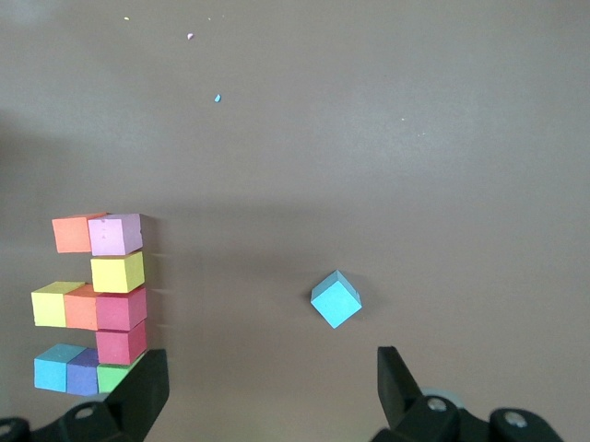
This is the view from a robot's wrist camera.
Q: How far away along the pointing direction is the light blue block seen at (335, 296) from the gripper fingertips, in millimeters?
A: 392mm.
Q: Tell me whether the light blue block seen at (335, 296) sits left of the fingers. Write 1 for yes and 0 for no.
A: 0
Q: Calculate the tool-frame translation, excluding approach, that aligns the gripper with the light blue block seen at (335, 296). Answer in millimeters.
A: 75mm right and 105mm down.
